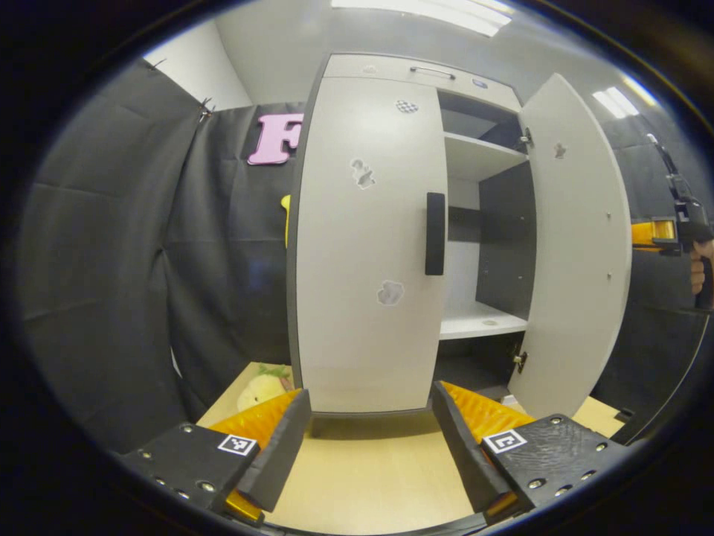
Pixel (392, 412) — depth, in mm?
417 mm.
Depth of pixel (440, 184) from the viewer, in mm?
370 mm.
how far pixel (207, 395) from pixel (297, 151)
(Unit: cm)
118.7 cm.
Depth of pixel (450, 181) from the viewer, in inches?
25.8 in.
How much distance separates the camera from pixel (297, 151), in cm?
36.0 cm.
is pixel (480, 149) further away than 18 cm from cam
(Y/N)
Y.
